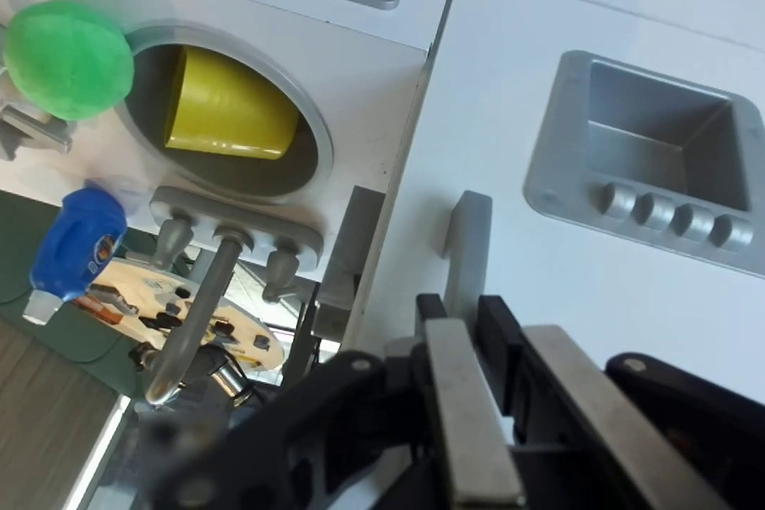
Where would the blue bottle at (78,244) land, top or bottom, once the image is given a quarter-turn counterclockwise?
Bottom.

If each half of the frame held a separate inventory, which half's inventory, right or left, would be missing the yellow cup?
Right.

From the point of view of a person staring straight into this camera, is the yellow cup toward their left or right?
Right.

